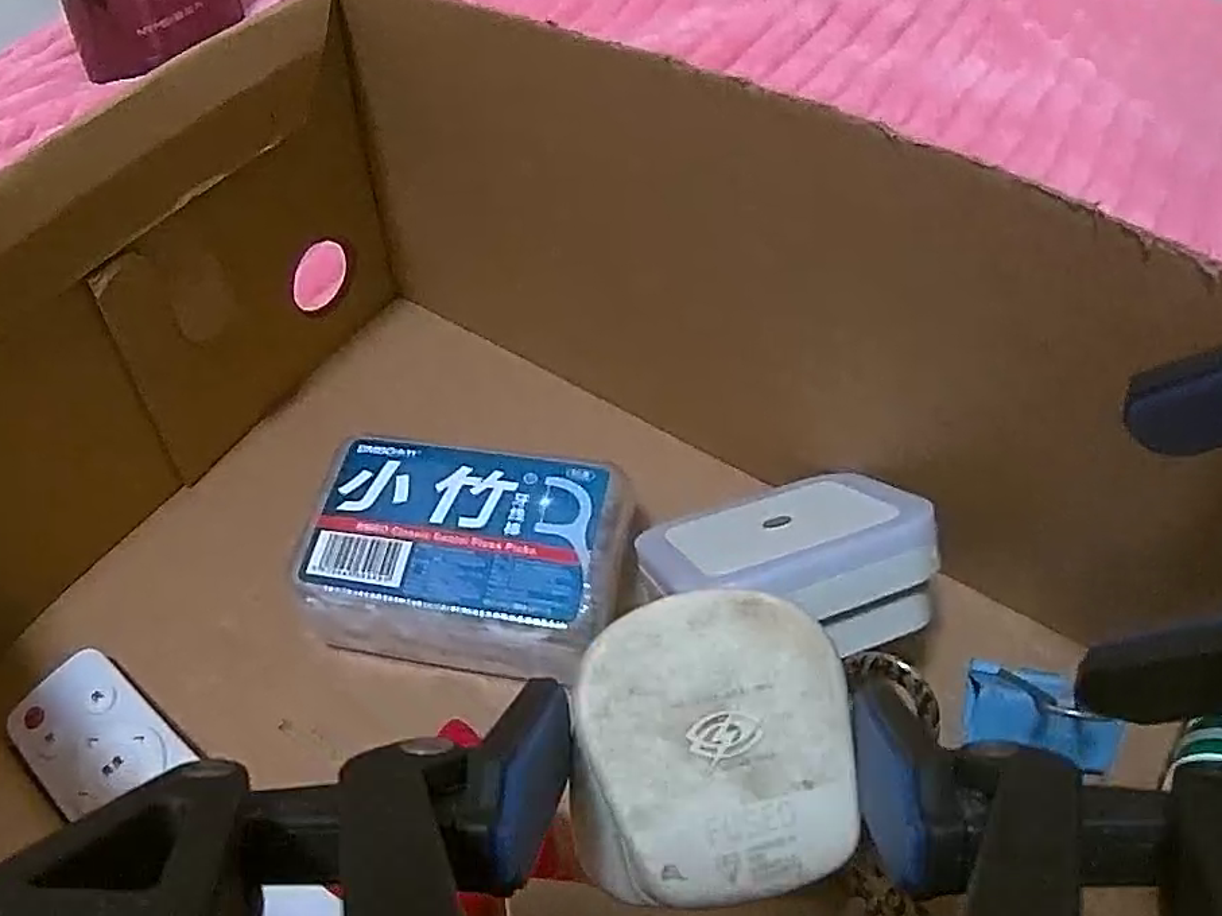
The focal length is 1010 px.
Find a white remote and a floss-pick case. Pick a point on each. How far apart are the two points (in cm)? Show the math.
White remote: pixel (86, 724), depth ~ 22.8 cm
Floss-pick case: pixel (466, 548), depth ~ 24.7 cm
Difference in the image plane ~ 11.8 cm
Depth difference = 24.7 - 22.8 = 1.9 cm
Straight-line distance = sqrt(difference in the image plane**2 + depth difference**2) = sqrt(11.8**2 + 1.9**2) = 12.0 cm
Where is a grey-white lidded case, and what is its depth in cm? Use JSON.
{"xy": [794, 555], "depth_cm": 22.4}
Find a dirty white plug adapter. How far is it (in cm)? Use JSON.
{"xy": [713, 750], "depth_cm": 14.1}
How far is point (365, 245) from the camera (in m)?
0.328
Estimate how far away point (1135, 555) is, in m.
0.234
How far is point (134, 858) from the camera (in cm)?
7.9
